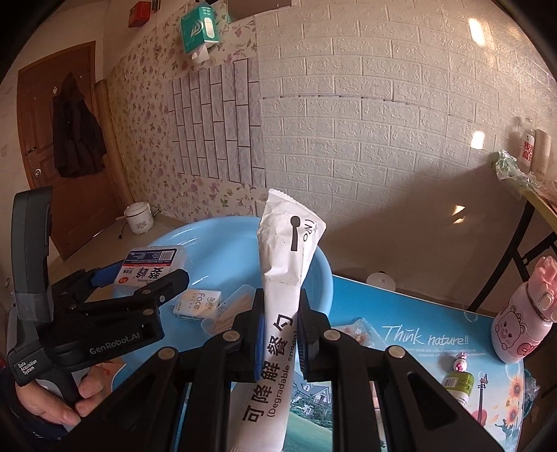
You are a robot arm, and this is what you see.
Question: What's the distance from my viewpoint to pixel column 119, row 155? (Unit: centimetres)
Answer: 150

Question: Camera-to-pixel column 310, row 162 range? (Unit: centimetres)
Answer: 78

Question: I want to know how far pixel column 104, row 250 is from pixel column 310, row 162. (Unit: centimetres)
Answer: 176

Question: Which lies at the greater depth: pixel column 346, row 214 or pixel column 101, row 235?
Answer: pixel column 101, row 235

